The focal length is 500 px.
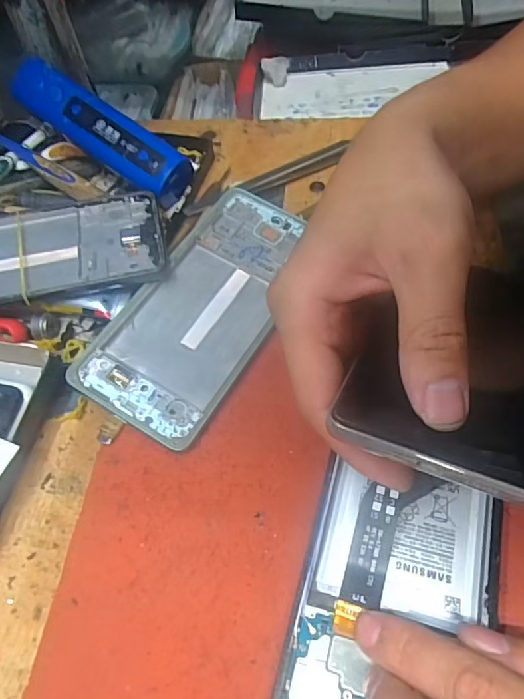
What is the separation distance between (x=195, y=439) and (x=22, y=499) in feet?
0.29

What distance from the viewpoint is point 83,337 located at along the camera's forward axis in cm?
29.5

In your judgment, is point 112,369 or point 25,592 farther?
point 112,369

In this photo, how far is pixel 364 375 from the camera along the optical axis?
21.7 cm

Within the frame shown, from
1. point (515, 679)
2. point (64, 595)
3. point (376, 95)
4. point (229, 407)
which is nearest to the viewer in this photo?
point (515, 679)

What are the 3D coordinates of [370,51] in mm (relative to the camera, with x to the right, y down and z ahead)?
(99, -273, 462)

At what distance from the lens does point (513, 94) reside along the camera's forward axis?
0.23 meters

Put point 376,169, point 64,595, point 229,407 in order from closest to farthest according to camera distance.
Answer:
point 376,169, point 64,595, point 229,407

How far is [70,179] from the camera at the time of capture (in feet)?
1.10

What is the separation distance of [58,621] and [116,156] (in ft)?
0.88

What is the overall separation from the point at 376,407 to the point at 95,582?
14.4cm

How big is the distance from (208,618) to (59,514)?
89mm

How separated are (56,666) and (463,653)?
15.7cm

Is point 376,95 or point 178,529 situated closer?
point 178,529

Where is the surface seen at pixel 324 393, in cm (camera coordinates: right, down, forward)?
(2.4, 1.7, 19.1)

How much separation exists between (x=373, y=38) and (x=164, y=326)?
14.02 inches

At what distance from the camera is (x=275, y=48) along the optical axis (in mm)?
470

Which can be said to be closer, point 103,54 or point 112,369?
point 112,369

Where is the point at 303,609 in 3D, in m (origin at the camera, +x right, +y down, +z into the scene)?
(0.017, 0.104, 0.202)

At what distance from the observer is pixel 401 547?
0.21 meters

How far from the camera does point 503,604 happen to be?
20.2 cm

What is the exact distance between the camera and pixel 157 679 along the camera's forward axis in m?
0.20

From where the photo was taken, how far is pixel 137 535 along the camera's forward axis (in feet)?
0.75
